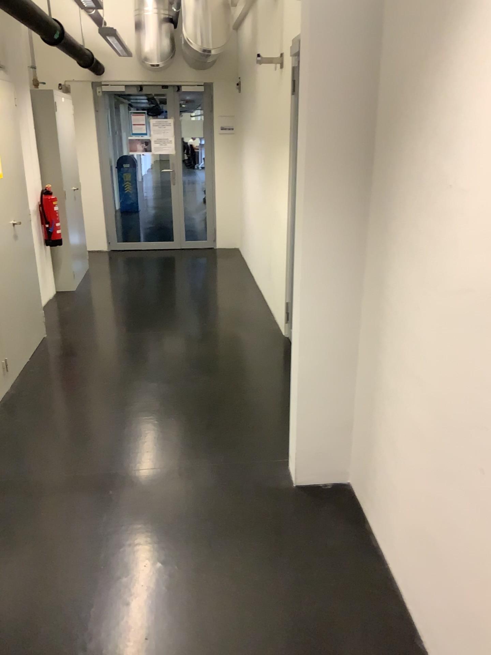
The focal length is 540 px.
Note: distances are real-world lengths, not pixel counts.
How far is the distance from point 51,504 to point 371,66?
2.18 m

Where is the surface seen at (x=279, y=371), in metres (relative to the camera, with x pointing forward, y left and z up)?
(3.67, -0.23, -0.34)

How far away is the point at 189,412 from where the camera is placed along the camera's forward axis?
316cm

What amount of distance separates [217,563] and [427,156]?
1611 mm

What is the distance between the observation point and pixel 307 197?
210 cm

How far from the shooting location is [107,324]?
455 cm

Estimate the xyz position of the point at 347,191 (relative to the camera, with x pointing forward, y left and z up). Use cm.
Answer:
(208, -40, 49)

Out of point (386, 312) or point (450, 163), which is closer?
point (450, 163)

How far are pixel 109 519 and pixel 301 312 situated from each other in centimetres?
118

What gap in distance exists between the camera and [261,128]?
16.1ft

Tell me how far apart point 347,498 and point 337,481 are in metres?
0.11

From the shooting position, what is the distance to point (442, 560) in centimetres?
159

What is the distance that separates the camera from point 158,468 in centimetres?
263

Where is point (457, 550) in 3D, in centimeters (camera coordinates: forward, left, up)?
(150, -59, -63)

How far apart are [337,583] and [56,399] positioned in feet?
6.65

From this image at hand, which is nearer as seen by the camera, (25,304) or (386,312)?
(386,312)

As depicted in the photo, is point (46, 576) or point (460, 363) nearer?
point (460, 363)

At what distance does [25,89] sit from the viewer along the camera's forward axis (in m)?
3.90

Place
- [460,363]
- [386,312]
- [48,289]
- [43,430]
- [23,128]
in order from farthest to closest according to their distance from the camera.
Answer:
[48,289], [23,128], [43,430], [386,312], [460,363]

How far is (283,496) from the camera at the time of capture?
2.43 metres

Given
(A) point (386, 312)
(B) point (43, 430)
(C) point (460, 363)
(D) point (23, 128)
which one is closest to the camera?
(C) point (460, 363)

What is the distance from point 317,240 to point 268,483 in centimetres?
115

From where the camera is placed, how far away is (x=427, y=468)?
168 centimetres
